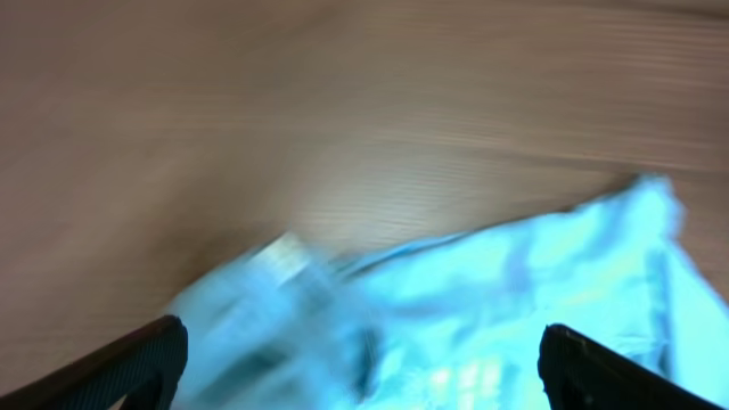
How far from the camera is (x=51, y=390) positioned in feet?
0.19

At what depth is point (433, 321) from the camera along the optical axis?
0.28 metres

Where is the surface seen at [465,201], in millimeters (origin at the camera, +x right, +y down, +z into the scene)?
(78, -4, 292)

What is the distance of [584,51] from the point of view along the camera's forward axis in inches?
13.01

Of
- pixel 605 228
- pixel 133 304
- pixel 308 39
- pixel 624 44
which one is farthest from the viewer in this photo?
pixel 624 44

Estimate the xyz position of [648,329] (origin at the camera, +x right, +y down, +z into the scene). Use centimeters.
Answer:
(23.7, 10.4, 30.7)

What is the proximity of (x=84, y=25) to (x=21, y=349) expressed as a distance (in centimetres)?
21.5

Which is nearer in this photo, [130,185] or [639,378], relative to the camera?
[639,378]

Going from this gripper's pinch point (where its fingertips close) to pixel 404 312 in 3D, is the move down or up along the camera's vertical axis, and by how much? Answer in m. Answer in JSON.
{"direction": "down", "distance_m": 0.044}

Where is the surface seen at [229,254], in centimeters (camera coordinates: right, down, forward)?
(-9.4, 3.3, 25.4)

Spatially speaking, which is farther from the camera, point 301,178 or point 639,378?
point 301,178

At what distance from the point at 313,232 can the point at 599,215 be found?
23.7 cm

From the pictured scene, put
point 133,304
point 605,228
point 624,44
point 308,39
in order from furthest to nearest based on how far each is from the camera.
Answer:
point 624,44, point 605,228, point 308,39, point 133,304

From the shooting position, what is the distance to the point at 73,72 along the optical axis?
0.25m

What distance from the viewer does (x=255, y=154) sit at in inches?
10.46

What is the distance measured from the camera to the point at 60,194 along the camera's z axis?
0.24m

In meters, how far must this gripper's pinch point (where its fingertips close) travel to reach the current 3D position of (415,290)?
0.19

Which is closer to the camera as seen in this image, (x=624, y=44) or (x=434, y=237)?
(x=434, y=237)

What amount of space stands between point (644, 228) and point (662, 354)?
10.6 cm

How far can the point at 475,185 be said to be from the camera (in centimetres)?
29.5

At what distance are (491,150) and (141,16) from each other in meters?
0.28

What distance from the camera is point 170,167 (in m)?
0.25

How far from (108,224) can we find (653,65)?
47.3cm

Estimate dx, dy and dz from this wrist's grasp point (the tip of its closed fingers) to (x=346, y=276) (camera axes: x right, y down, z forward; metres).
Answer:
(-0.013, 0.017, 0.171)

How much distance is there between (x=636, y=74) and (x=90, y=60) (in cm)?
44.8

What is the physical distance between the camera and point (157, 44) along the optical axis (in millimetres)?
261

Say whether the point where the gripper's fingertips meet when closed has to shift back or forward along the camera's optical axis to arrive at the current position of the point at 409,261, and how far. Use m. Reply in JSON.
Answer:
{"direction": "forward", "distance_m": 0.182}
